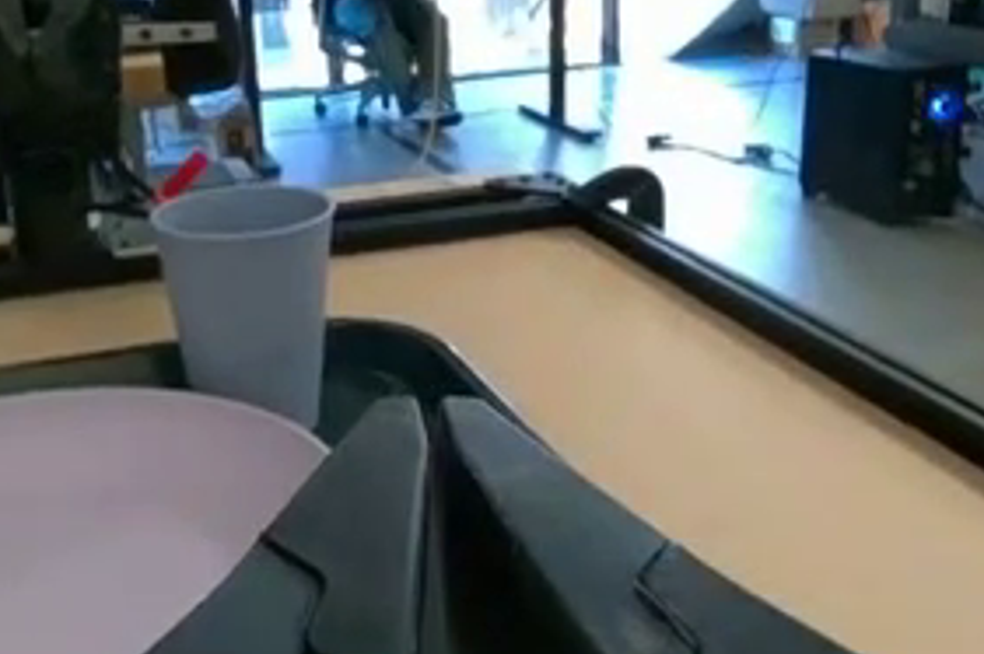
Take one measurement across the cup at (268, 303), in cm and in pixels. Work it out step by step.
True size ~ 6.9 cm
Edge pixels: (171, 297), (328, 308)
Apparent size = sqrt((328 - 171)**2 + (308 - 297)**2) = 157 px
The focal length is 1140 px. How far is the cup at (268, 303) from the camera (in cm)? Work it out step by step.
Distance = focal length * true size / apparent size = 1140 * 6.9 / 157 = 50.1 cm
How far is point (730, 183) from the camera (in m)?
3.554
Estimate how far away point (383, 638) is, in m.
0.062
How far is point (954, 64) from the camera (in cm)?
305.0
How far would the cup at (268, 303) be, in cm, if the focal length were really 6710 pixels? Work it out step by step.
Distance = focal length * true size / apparent size = 6710 * 6.9 / 157 = 294.9 cm
